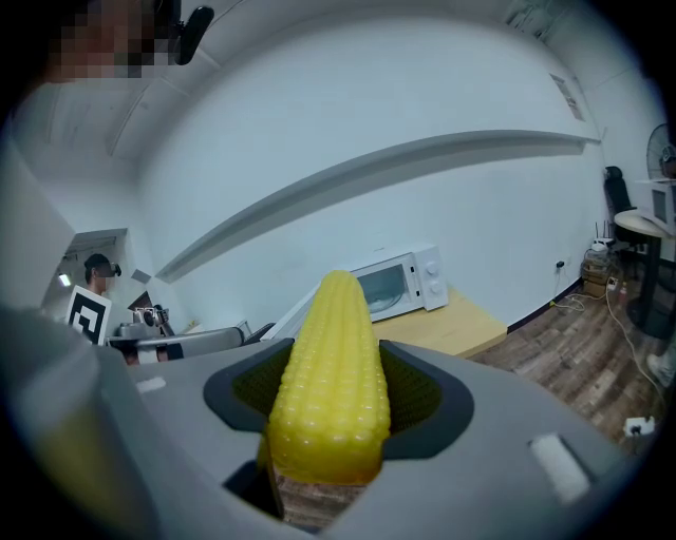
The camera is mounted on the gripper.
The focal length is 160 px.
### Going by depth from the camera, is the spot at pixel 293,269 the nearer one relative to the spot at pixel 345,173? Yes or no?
no

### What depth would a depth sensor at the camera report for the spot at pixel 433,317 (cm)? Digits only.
53.4

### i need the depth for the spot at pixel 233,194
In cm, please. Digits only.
87.4

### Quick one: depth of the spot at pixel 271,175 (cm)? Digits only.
81.1

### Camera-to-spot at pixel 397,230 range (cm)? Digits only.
90.4

